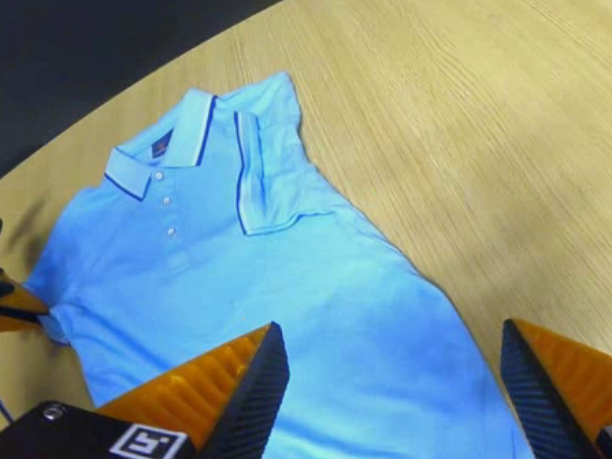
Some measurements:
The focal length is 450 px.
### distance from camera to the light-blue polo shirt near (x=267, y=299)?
Estimated at 337 millimetres.

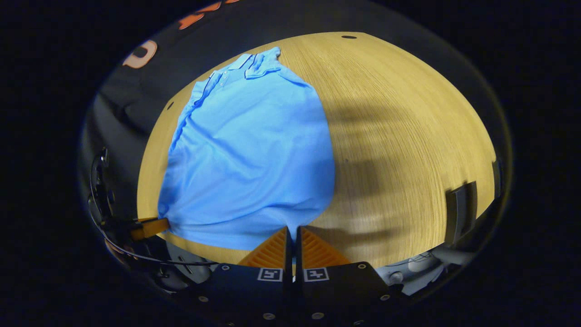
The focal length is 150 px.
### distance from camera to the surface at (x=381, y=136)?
Estimated at 135 millimetres.

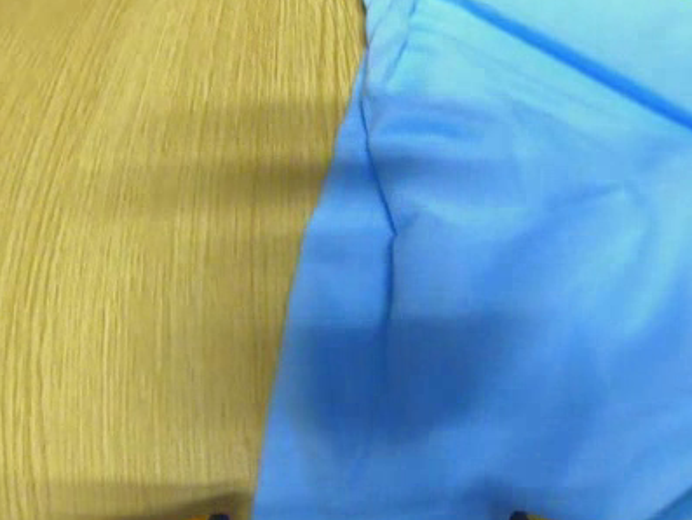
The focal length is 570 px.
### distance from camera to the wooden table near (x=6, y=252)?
Estimated at 198 millimetres.

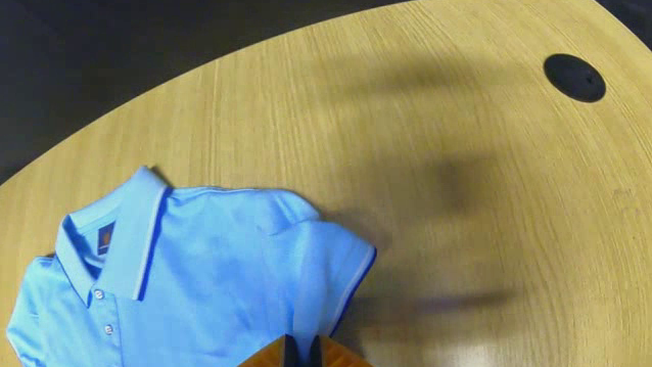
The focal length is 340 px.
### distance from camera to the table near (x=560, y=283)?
Estimated at 141 millimetres.

